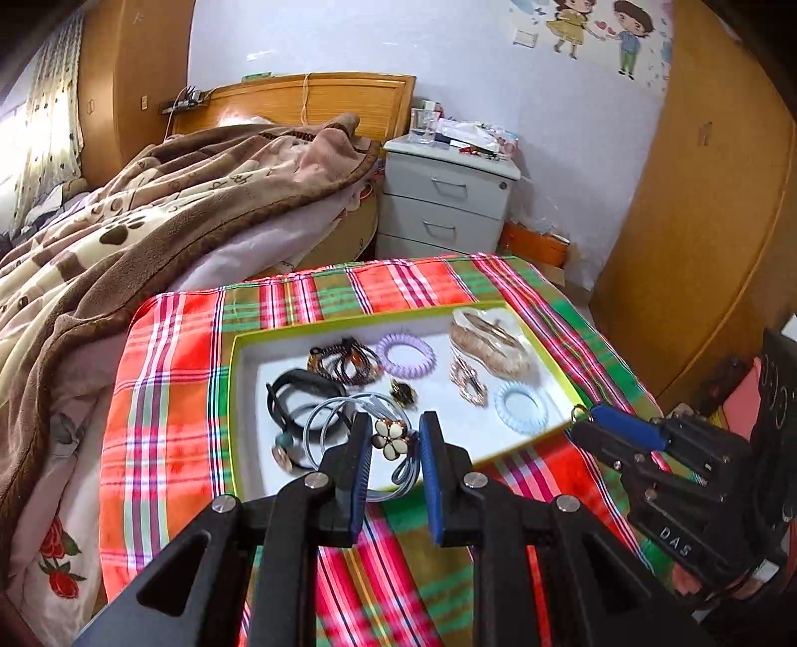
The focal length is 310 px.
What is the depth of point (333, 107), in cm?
99.2
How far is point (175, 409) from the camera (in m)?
0.209
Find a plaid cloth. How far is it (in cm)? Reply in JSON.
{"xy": [394, 589], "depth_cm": 14.8}
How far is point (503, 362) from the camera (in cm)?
26.7
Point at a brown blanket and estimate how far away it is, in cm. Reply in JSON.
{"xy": [255, 185], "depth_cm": 52.5}
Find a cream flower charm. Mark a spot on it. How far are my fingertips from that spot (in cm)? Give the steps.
Where the fingertips would meet: at (393, 422), depth ≈ 13.1 cm
Cream flower charm: at (388, 439), depth ≈ 11.7 cm
Ahead = object depth - fingertip depth = 11.7 - 13.1 = -1.4 cm
Right of the fingertips ≈ -0.2 cm
Down from the fingertips ≈ 0.4 cm
Straight-line distance = √(ahead² + right² + down²) = √((-1.4)² + (-0.2)² + 0.4²) = 1.5 cm
